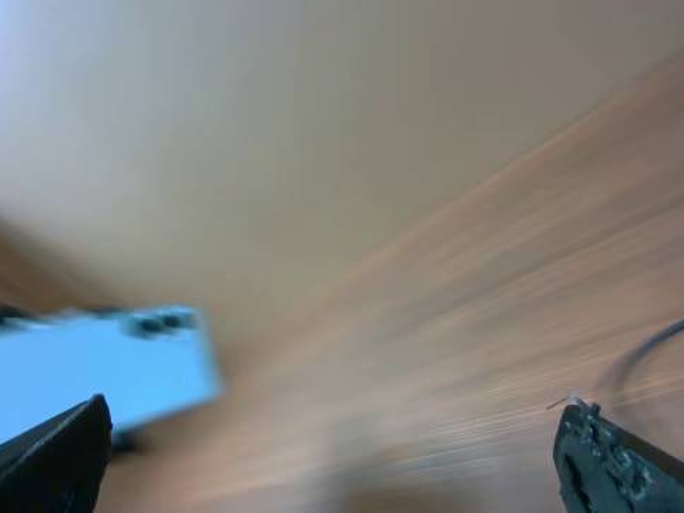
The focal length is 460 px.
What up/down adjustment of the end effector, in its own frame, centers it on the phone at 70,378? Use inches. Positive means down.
4.0
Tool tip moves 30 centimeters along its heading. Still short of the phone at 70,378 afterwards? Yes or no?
no
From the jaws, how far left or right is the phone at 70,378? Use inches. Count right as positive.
-5.9
